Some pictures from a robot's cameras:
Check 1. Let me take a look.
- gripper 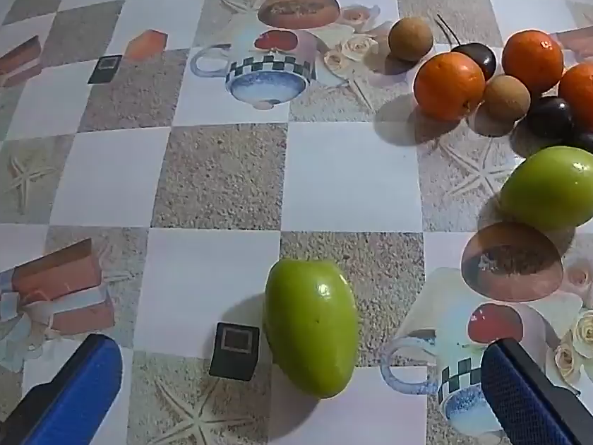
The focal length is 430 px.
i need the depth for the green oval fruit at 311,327 About 15.4 centimetres.
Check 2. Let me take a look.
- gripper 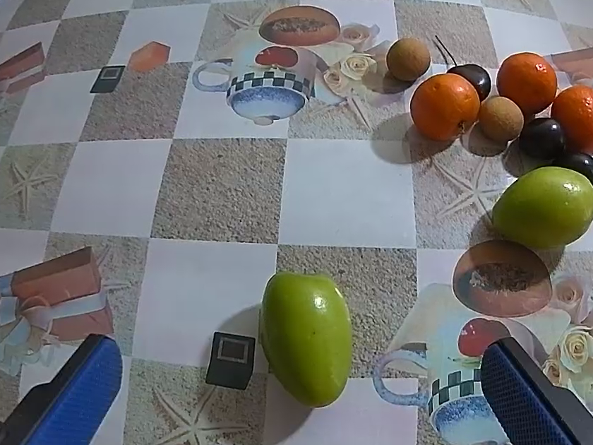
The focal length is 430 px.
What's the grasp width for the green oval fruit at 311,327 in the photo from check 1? About 3.6 centimetres.
